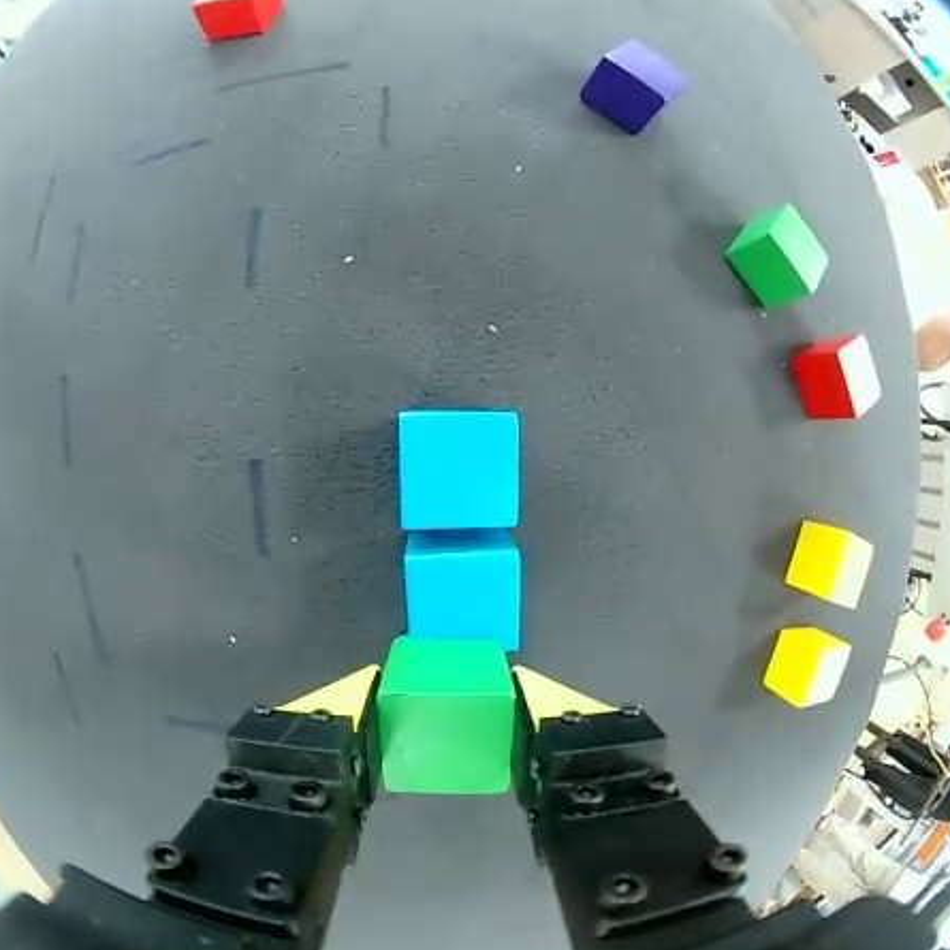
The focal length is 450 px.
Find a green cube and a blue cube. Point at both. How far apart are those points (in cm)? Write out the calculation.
Green cube: pixel (447, 694), depth ~ 8.8 cm
Blue cube: pixel (460, 573), depth ~ 11.5 cm
Gap across the image ~ 2.2 cm
Depth gap = 11.5 - 8.8 = 2.7 cm
Straight-line distance = sqrt(gap across the image**2 + depth gap**2) = sqrt(2.2**2 + 2.7**2) = 3.5 cm
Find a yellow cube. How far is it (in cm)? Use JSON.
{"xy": [820, 547], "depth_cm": 14.4}
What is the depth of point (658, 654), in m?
0.16
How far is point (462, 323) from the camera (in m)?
0.14
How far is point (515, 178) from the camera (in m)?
0.13
